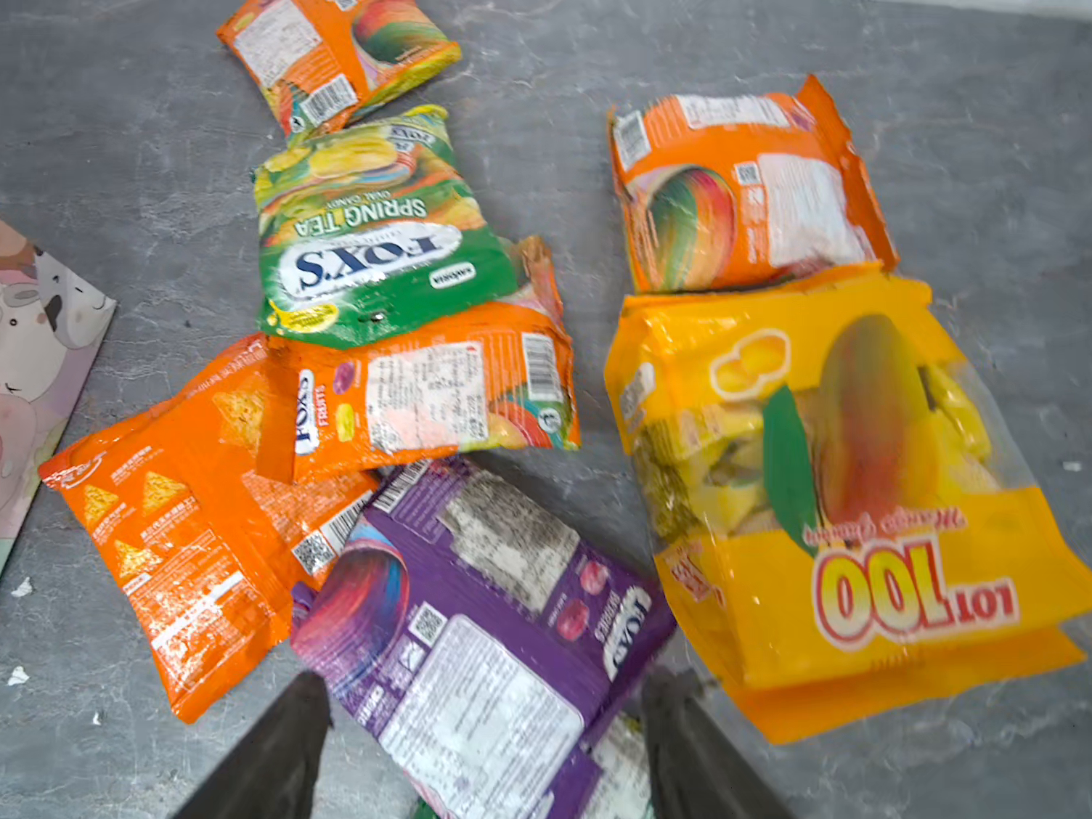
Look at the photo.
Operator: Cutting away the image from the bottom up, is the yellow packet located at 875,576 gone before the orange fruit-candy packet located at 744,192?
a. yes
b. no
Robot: a.
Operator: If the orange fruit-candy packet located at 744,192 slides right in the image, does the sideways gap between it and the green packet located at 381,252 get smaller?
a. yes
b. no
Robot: b.
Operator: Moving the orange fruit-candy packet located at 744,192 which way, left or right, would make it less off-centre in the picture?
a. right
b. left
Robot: b.
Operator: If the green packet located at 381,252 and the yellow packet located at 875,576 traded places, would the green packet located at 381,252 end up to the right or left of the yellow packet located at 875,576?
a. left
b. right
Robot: b.
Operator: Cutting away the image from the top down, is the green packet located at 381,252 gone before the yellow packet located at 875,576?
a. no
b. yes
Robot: b.
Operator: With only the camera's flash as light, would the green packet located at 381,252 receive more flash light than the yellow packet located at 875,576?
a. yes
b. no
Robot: b.
